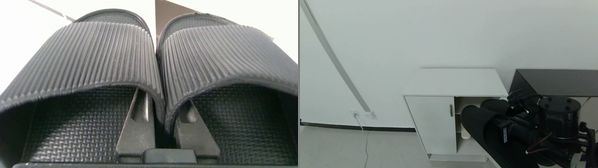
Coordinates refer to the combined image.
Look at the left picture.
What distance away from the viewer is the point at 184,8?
1.262 ft

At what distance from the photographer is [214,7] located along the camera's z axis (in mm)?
380

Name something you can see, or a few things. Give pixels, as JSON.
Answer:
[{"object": "black slippers", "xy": [154, 65]}]

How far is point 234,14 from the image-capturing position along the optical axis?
365 mm
